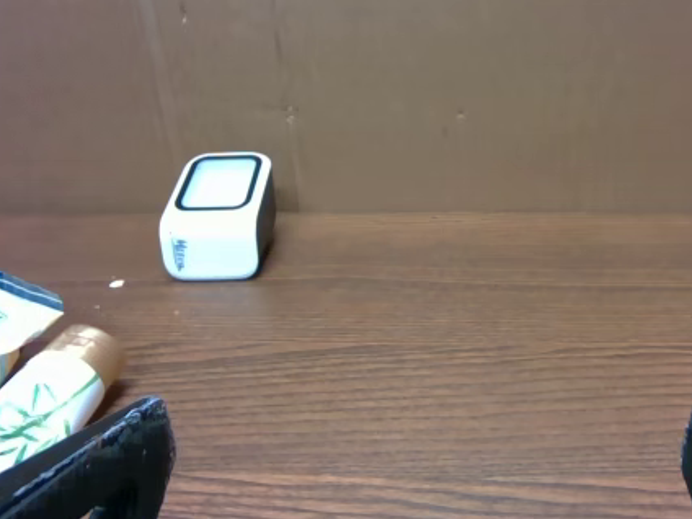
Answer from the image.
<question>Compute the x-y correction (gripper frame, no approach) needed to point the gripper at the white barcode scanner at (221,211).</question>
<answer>19.2 centimeters left, 11.5 centimeters down</answer>
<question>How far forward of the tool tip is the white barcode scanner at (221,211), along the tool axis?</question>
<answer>~38.3 centimeters</answer>
